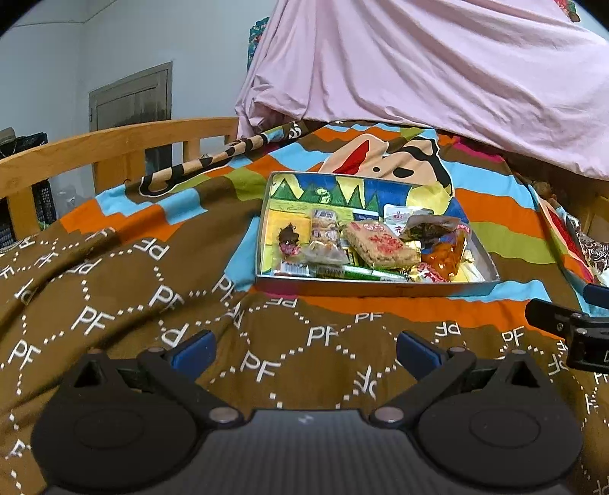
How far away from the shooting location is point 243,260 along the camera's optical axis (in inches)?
12.98

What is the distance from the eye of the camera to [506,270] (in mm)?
396

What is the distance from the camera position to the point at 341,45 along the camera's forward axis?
0.729 m

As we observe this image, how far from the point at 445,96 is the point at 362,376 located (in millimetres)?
754

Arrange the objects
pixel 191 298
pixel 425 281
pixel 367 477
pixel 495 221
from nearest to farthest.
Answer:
pixel 367 477 < pixel 191 298 < pixel 425 281 < pixel 495 221

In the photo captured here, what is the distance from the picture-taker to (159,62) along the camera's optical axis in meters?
1.090

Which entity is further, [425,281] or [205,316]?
[425,281]

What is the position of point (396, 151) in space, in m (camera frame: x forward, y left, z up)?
(0.570, -0.198, 0.250)

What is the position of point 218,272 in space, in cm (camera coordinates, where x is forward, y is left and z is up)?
(29.3, 9.6, -0.8)

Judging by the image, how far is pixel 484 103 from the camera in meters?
0.548

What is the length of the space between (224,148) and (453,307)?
551 millimetres

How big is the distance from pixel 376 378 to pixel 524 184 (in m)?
0.664

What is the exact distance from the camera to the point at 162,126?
498 millimetres

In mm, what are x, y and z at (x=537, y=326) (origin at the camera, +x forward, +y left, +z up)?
(139, -154, -42)

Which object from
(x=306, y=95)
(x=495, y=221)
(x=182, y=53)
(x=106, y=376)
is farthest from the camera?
(x=182, y=53)

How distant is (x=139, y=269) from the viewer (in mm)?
237

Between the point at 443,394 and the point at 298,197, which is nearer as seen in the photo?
the point at 443,394

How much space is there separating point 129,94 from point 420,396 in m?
1.926

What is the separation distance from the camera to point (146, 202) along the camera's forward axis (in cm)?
38.5

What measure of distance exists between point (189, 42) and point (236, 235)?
4.470 feet

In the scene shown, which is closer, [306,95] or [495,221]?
[495,221]

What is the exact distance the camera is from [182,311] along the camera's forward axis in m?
0.243

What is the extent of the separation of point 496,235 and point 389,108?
453mm
